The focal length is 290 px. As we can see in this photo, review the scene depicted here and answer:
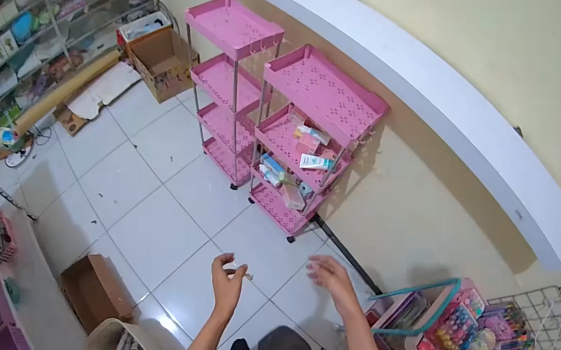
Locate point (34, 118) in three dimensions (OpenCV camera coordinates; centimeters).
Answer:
(-165.5, -40.9, 136.3)

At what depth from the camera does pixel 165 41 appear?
169.9 cm

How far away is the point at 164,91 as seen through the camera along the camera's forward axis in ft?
5.252

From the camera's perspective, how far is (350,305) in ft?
1.386

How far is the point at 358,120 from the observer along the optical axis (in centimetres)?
70.9

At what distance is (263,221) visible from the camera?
54.43 inches

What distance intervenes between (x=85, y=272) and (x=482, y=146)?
1.634 m

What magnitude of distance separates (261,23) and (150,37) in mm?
1172

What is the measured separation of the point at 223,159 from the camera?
1479 millimetres

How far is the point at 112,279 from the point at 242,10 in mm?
1203

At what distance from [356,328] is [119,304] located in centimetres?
102.2

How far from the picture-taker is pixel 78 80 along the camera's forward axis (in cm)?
155.6

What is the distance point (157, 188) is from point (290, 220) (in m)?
0.703

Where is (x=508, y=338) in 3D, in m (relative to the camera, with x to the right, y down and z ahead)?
(0.685, 0.484, 0.547)

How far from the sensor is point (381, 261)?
1097 millimetres

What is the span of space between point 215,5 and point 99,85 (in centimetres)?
127.4

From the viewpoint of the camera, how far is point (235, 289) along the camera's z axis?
17.79 inches

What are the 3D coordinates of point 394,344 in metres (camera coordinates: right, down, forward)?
(0.403, 0.604, 0.829)
